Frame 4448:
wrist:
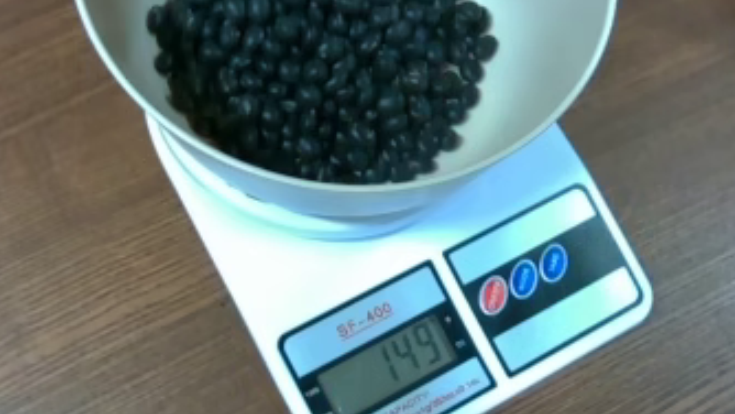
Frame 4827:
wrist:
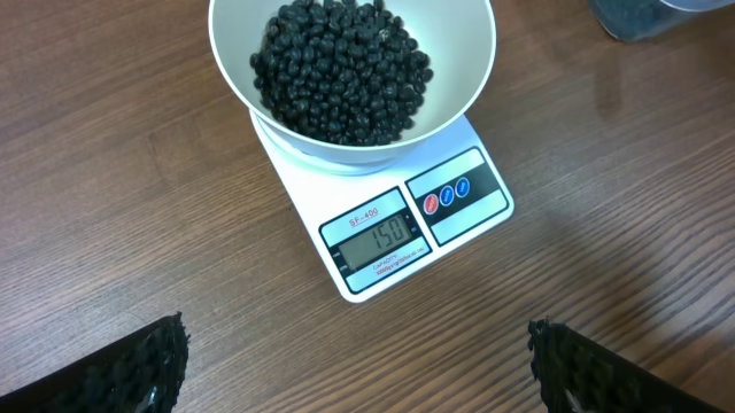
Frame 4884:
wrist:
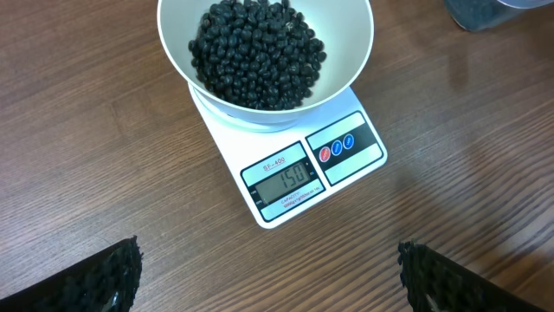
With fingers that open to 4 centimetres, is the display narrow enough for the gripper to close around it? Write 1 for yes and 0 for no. 1
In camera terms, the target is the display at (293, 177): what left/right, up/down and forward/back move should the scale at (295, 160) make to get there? 0.3 centimetres left / 1.6 centimetres down / 0.2 centimetres back
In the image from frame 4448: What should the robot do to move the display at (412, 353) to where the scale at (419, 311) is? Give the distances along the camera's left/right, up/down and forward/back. 0.3 centimetres right / 1.6 centimetres up / 0.3 centimetres forward
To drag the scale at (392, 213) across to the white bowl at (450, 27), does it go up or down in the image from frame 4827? up
